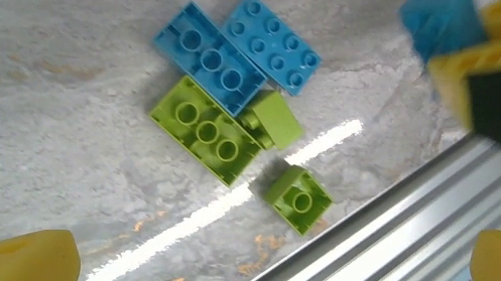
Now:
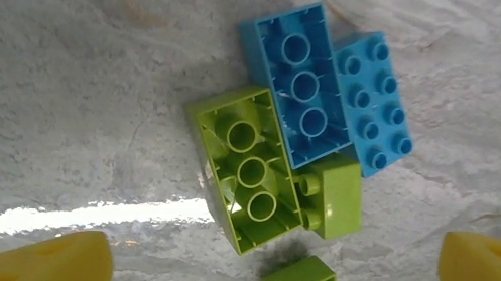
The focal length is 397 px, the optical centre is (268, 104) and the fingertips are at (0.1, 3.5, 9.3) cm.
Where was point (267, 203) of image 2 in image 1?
[231, 146]
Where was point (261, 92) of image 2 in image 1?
[183, 79]
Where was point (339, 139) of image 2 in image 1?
[258, 80]
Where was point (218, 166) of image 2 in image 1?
[182, 140]
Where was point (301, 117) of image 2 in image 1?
[221, 80]
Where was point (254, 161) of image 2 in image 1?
[206, 124]
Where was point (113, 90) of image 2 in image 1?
[95, 126]
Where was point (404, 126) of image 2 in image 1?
[304, 46]
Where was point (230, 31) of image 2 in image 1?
[148, 50]
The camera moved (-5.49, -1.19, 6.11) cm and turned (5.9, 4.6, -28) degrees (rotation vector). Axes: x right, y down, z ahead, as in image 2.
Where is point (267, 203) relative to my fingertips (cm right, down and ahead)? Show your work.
In image 1: (231, 146)
Lens distortion: small
Without the rotation = (231, 146) rotated by (-5.9, -4.6, 28) degrees = (173, 156)
Parallax in x = 173 - 267 = -94 px
Pixels from centre = 173 - 268 = -95 px
Depth = (focal length · move right - pixels from centre · move ahead) / parallax = (397 · (-5.49) - (-95) · 6.11) / (-94) = (-2179.53 - (-580.45)) / (-94) = -1599.08 / (-94) = 17.0 cm
Right of the camera = (x - centre x) · depth / focal length = (267 - 268) · 17.0 / 397 = 0.0 cm
Down from the camera = (y - centre y) · depth / focal length = (203 - 104) · 17.0 / 397 = 4.2 cm
From the fingertips = (right, down, depth) - fingertips = (0.0, 4.2, 17.0) - (0.1, 3.5, 9.3) = (-0.1, 0.7, 7.7) cm
Between the fingers? no
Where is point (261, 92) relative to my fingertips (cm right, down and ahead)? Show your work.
In image 1: (183, 79)
Lens distortion: small
Without the rotation = (183, 79) rotated by (-5.9, -4.6, 28) degrees = (163, 73)
Parallax in x = 163 - 261 = -98 px
Pixels from centre = 163 - 268 = -105 px
Depth = (focal length · move right - pixels from centre · move ahead) / parallax = (397 · (-5.49) - (-105) · 6.11) / (-98) = (-2179.53 - (-641.55)) / (-98) = -1537.98 / (-98) = 15.7 cm
Right of the camera = (x - centre x) · depth / focal length = (261 - 268) · 15.7 / 397 = -0.3 cm
Down from the camera = (y - centre y) · depth / focal length = (92 - 104) · 15.7 / 397 = -0.5 cm
From the fingertips = (right, down, depth) - fingertips = (-0.3, -0.5, 15.7) - (0.1, 3.5, 9.3) = (-0.4, -4.0, 6.4) cm
Between the fingers? no
